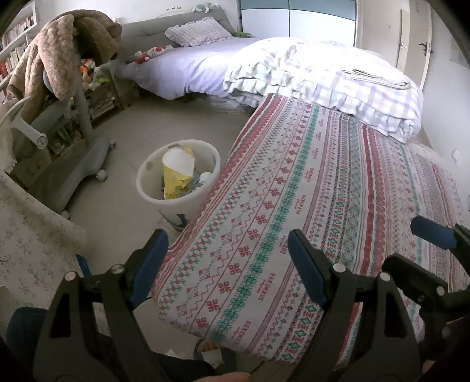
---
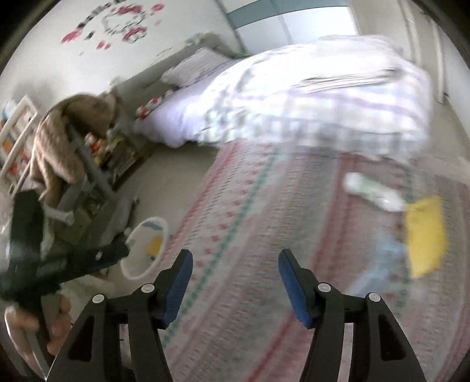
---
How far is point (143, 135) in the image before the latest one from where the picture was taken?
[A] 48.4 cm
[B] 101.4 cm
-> [B] 101.4 cm
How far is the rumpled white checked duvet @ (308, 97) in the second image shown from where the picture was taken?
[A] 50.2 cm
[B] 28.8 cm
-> [B] 28.8 cm
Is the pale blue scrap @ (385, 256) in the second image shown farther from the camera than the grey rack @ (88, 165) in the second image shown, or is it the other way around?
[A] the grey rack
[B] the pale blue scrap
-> [A] the grey rack
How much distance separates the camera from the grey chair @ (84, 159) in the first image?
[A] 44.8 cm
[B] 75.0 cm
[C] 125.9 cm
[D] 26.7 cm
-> [B] 75.0 cm
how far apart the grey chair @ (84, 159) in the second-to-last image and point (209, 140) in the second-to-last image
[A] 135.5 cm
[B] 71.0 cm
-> [B] 71.0 cm
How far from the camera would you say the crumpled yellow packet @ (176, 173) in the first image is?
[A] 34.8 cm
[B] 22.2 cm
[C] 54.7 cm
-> [A] 34.8 cm
